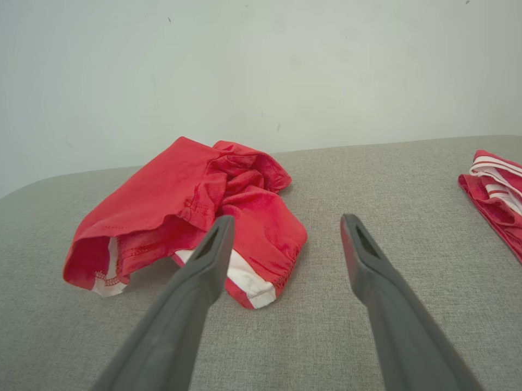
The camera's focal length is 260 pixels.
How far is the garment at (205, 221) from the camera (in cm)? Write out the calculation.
Actual span: about 18.5 cm
Endpoints: (89, 212), (305, 230)
Apparent span = sqrt((305 - 89)^2 + (230 - 212)^2) = 217 px
Distance = focal length * actual span / apparent span = 260 * 18.5 / 217 = 22.2 cm
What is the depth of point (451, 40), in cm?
48.1
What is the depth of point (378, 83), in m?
0.535
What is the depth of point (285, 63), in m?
0.534
